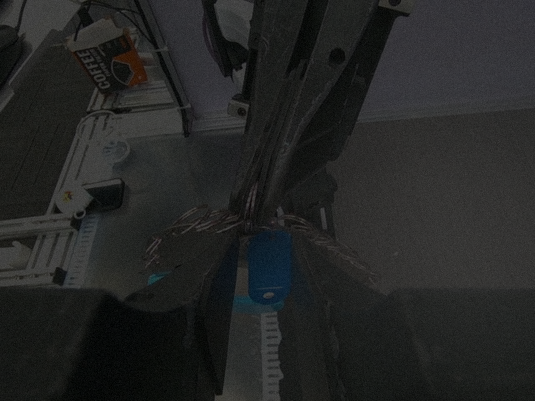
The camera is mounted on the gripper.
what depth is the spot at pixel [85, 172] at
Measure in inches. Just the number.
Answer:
29.3
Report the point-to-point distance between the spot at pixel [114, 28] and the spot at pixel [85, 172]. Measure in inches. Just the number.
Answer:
13.7
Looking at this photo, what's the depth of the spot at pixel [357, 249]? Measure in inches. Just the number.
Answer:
23.1
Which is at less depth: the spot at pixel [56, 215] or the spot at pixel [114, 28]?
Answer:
spot at pixel [56, 215]
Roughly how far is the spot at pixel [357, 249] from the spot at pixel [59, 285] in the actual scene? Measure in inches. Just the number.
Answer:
21.7
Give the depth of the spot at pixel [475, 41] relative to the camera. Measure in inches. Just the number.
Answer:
26.0
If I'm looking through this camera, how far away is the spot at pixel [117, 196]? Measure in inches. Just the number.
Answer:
26.9
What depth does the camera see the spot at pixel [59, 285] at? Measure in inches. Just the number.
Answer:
23.7
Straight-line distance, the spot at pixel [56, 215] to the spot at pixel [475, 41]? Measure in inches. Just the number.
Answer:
36.3
